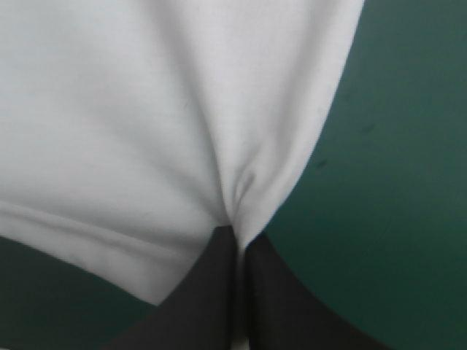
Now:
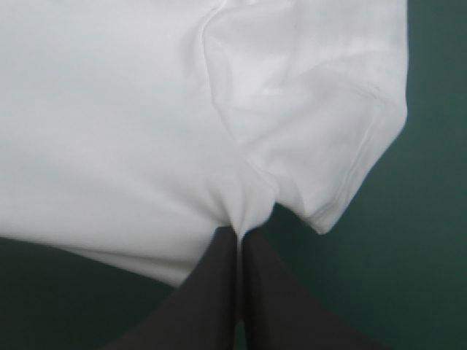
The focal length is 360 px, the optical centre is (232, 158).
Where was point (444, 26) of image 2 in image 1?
out of view
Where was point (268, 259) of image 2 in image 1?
on the gripper
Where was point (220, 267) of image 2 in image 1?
on the gripper
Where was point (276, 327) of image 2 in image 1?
on the gripper
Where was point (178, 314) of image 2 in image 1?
on the gripper
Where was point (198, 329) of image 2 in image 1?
on the gripper
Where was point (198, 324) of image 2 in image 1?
on the gripper
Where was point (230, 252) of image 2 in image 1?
on the gripper
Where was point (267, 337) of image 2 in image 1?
on the gripper
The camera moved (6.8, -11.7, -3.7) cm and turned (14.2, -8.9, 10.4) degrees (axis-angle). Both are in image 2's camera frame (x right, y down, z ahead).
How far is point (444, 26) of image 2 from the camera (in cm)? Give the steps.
Same point in image 1: out of view, so can't triangulate
Depth by eye ≈ 21.1 cm
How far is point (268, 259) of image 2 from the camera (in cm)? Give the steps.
Same point in image 1: it moves with the camera, so can't triangulate
Depth by eye ≈ 9.5 cm
